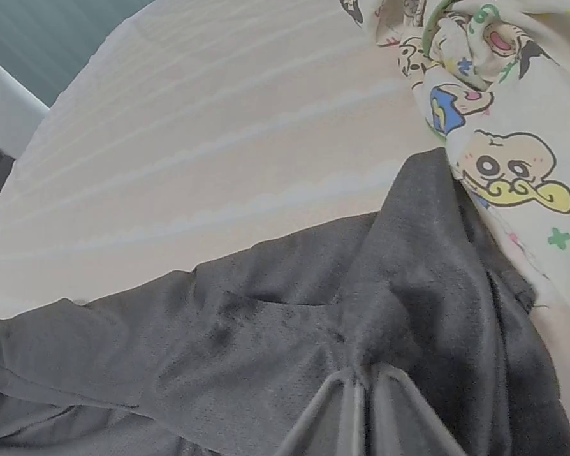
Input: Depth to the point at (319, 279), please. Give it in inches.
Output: 6.1 in
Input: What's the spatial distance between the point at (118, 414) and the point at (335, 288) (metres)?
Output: 0.171 m
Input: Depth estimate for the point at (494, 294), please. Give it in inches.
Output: 4.0 in
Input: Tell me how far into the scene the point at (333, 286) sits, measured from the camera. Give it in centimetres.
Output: 15.1 cm
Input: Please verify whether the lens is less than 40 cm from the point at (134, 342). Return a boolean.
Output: true
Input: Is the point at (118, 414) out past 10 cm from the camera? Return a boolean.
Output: true
